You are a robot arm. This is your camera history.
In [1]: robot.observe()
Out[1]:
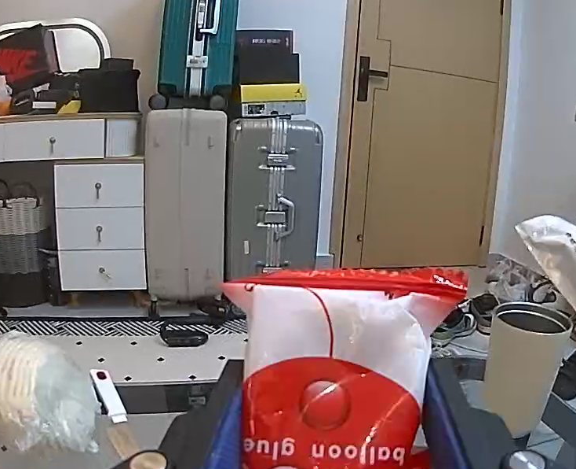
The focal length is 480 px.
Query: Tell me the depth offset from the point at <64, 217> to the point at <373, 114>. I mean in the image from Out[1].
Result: 0.63 meters
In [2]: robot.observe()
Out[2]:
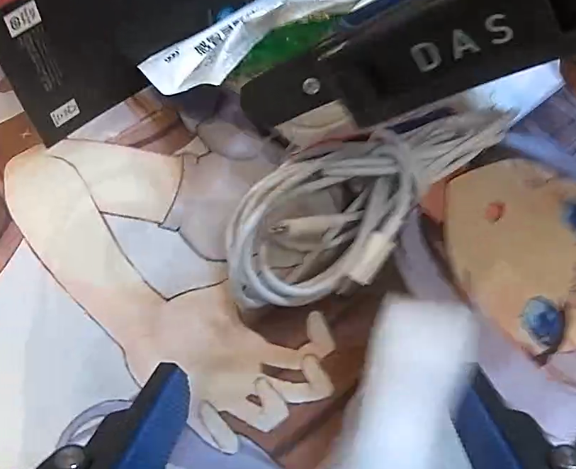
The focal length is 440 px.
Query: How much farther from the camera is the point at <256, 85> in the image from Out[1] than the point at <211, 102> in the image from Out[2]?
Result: 1.57 meters
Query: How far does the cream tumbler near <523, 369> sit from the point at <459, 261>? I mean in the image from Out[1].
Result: 2.29 meters
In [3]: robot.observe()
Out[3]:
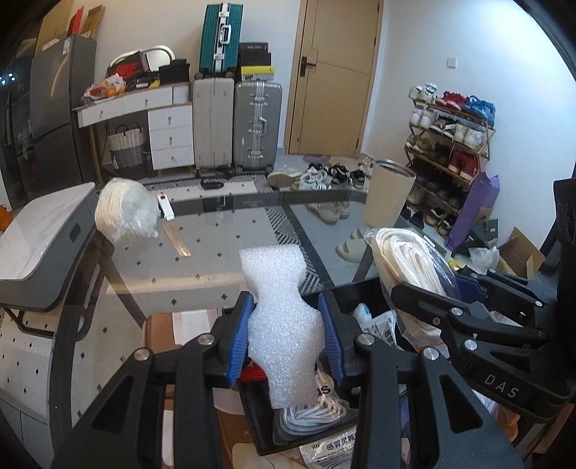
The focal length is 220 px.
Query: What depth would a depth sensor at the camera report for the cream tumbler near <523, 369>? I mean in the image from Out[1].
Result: 0.40 meters
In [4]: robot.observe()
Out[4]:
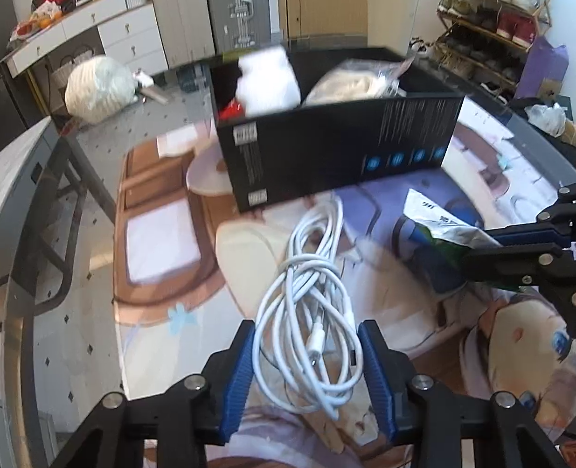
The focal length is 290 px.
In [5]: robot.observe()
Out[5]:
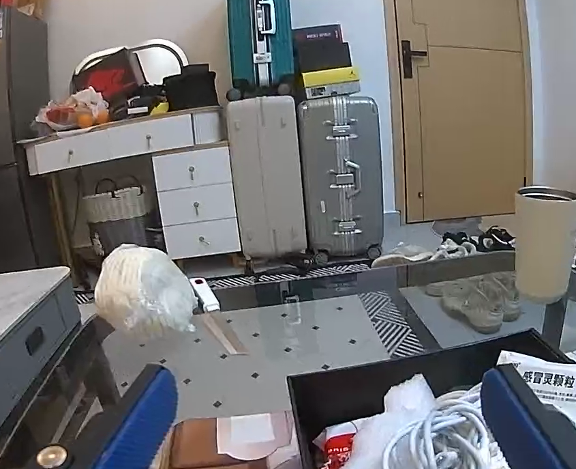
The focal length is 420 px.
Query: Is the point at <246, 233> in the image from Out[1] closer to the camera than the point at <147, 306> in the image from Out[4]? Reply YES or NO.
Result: NO
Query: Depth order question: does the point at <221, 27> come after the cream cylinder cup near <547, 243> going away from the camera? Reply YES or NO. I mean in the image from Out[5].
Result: YES
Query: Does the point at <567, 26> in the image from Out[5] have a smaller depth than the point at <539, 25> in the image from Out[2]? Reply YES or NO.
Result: NO
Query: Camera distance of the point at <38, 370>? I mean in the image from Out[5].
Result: 0.79 meters
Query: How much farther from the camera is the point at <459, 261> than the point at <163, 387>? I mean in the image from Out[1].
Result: 2.05 meters
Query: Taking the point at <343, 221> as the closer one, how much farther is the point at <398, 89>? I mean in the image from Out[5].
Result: 0.34 meters
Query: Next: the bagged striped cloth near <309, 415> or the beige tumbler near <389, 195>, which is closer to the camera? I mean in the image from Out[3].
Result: the bagged striped cloth
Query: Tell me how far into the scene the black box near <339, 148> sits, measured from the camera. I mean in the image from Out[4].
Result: 0.18 meters
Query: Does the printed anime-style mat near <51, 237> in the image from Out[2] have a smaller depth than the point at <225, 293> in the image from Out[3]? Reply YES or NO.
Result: YES
